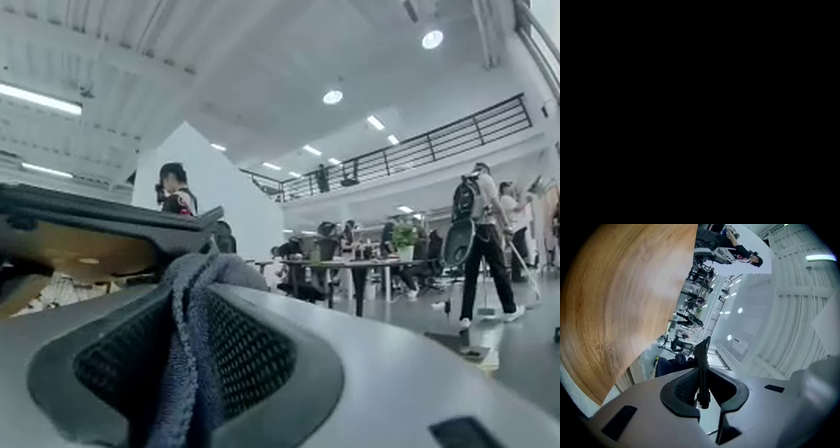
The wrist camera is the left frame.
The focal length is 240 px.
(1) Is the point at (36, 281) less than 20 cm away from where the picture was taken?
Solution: yes
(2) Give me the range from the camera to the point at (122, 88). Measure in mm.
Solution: 2080 mm
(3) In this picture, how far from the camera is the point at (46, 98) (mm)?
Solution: 1422 mm
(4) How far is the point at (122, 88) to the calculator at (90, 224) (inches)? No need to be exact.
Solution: 122 in
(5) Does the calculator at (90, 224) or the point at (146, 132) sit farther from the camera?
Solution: the point at (146, 132)
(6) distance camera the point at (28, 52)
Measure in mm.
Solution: 1073 mm
